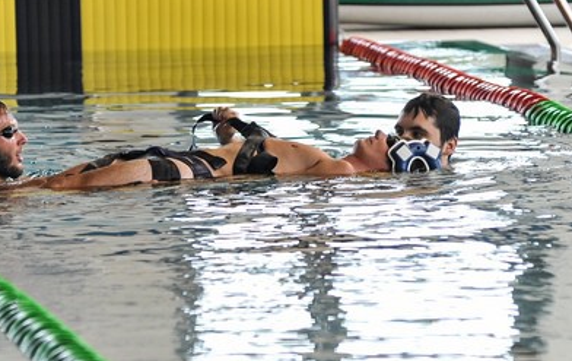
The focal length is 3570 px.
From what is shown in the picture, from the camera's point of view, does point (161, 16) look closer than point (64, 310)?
No

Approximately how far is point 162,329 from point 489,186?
385 cm

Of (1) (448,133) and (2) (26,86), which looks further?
(2) (26,86)

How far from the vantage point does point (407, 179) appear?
35.8 feet

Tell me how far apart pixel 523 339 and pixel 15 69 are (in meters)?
12.9

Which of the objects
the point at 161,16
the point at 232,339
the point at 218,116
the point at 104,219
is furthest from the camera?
the point at 161,16

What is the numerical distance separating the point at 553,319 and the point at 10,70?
12391 mm

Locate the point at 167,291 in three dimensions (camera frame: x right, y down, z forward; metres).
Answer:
(-0.26, 0.24, 7.77)

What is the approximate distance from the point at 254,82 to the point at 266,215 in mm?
7666

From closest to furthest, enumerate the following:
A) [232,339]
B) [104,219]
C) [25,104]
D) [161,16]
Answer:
1. [232,339]
2. [104,219]
3. [25,104]
4. [161,16]

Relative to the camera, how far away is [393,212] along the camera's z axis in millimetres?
9833

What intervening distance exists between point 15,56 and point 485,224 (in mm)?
11891

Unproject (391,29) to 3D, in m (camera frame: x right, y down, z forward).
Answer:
(0.76, -1.08, 25.59)

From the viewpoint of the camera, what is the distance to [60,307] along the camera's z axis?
7.47 meters

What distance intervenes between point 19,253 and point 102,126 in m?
5.53

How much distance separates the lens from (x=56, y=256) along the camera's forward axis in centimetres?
876

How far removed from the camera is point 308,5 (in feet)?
71.0

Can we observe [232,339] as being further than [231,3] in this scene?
No

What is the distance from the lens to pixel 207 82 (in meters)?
17.6

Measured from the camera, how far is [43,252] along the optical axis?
8.89m

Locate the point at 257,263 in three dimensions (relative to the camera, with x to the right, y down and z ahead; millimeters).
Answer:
(-67, 197, 8431)

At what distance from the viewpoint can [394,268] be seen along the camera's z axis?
8263 mm

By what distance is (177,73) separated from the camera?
18585 millimetres
